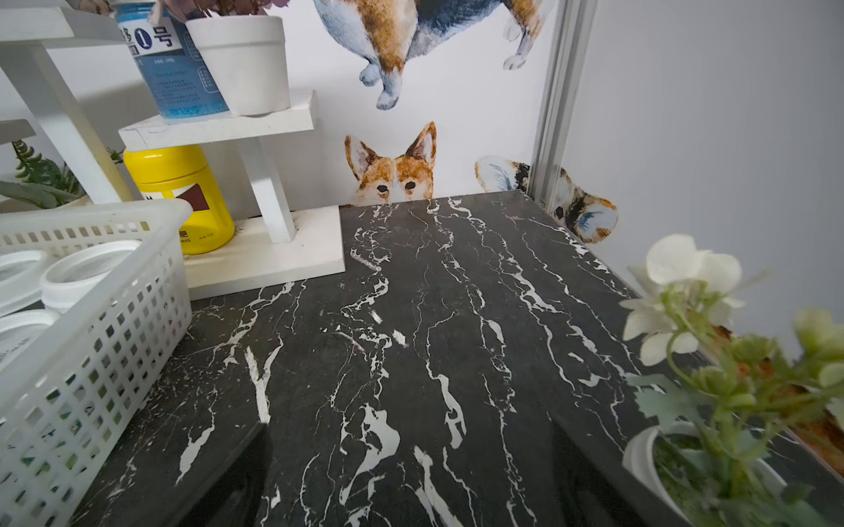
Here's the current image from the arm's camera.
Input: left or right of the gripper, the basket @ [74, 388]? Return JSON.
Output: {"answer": "left"}
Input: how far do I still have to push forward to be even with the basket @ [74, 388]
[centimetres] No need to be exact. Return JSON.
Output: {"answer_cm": 5}
